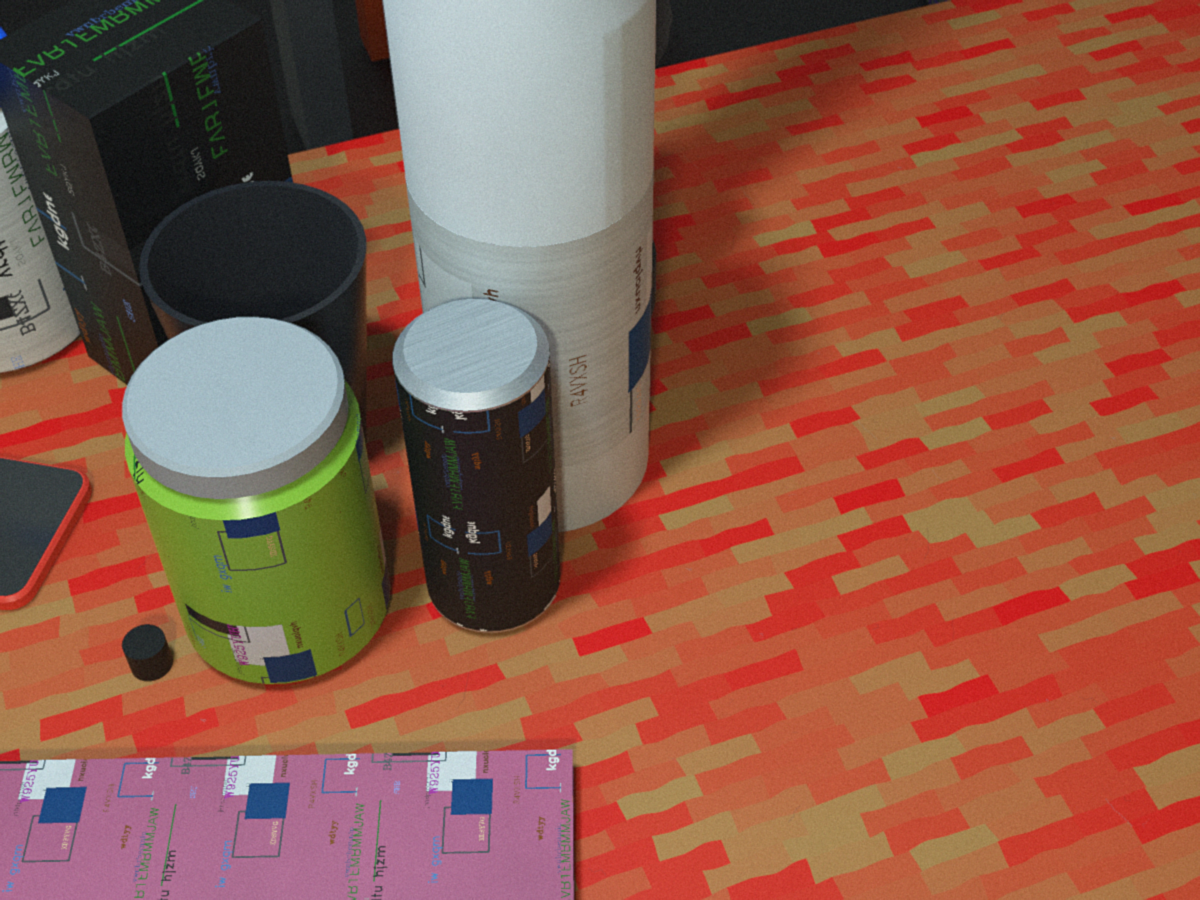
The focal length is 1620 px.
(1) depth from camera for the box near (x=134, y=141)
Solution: Along the camera's viewing axis, the box near (x=134, y=141) is 60.1 cm out.
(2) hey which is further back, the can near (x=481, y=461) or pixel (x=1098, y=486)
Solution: Between pixel (x=1098, y=486) and the can near (x=481, y=461), the one that lies farther from the camera is pixel (x=1098, y=486).
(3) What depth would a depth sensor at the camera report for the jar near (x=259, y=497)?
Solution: The distance between the lens and the jar near (x=259, y=497) is 53.5 cm.
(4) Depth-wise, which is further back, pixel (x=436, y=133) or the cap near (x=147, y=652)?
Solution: Between pixel (x=436, y=133) and the cap near (x=147, y=652), the more distant from the lens is the cap near (x=147, y=652).
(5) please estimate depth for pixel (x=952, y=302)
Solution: The range from the camera to pixel (x=952, y=302) is 75.0 cm.
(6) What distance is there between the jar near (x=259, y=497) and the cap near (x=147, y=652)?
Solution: The distance of the jar near (x=259, y=497) from the cap near (x=147, y=652) is about 11.0 cm.
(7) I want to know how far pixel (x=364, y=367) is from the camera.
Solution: The camera is separated from pixel (x=364, y=367) by 65.6 cm.
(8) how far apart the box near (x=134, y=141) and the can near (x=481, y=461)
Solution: The box near (x=134, y=141) and the can near (x=481, y=461) are 18.6 cm apart.
